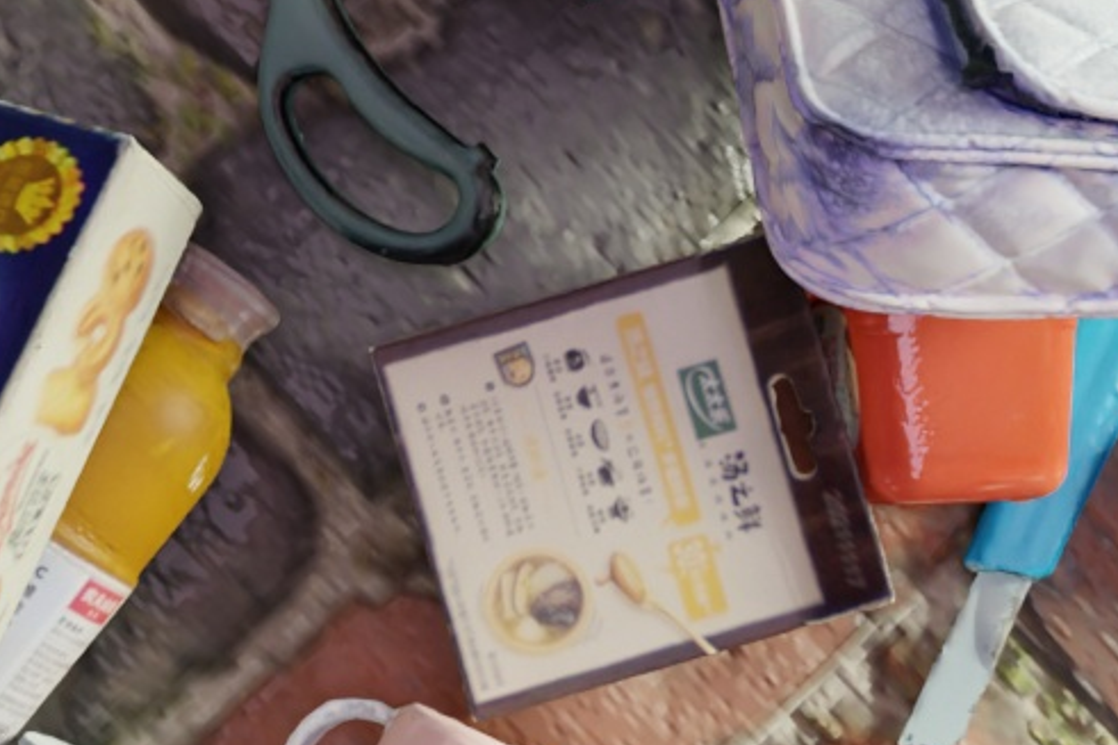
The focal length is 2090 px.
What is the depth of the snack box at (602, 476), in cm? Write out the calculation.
Opposite edges: (422, 533), (844, 413)
Actual size ≈ 12.8 cm
Apparent size = √((844 − 422)² + (533 − 413)²) = 439 px
Depth = focal length × actual size / apparent size = 2090 × 12.8 / 439 = 60.9 cm
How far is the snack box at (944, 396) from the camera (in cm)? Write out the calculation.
Opposite edges: (854, 407), (1073, 407)
Actual size ≈ 6.4 cm
Apparent size = 1073 − 854 = 219 px
Depth = focal length × actual size / apparent size = 2090 × 6.4 / 219 = 61.1 cm
